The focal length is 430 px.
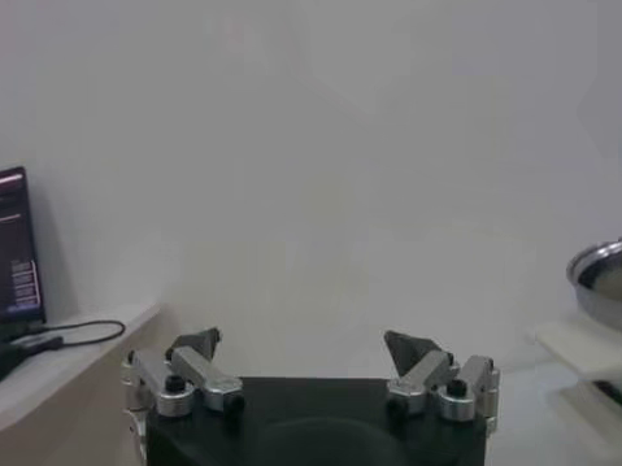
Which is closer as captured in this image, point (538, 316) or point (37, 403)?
point (37, 403)

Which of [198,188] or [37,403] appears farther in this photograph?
[198,188]

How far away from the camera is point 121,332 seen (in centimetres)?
48.9

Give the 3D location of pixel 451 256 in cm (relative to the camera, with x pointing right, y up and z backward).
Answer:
(20.0, -3.4, -62.7)

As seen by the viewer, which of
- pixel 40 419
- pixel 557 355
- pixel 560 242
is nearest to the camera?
pixel 557 355

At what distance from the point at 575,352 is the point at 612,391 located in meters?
0.052

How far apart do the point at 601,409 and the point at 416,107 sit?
436 millimetres

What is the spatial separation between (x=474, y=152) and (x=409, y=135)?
3.65 inches

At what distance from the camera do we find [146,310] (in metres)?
0.598

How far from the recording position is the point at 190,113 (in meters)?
0.632

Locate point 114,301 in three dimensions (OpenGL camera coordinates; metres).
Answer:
(-0.312, -0.109, -0.661)

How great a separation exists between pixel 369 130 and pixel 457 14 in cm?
19.5

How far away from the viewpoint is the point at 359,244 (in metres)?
0.634

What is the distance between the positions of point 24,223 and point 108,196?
130mm

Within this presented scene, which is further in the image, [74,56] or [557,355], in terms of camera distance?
[74,56]

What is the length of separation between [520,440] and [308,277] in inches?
12.97

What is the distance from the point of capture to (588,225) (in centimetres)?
60.8

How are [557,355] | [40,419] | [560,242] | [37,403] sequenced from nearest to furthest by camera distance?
[557,355]
[37,403]
[560,242]
[40,419]

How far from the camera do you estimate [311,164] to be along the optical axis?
628 mm

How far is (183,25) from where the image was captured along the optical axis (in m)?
0.623

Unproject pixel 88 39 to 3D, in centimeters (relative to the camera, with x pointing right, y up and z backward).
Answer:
(-33.9, 29.4, -63.2)

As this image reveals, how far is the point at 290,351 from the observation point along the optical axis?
0.653 meters

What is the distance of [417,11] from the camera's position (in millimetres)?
606
